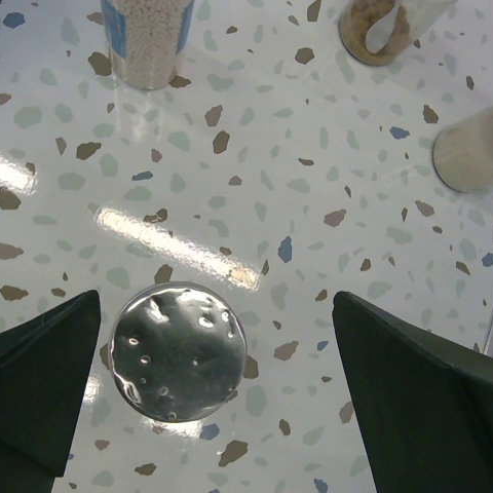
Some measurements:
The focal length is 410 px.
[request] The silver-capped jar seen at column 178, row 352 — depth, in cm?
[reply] 16.4 cm
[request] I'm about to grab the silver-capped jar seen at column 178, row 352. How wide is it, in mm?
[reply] 56 mm
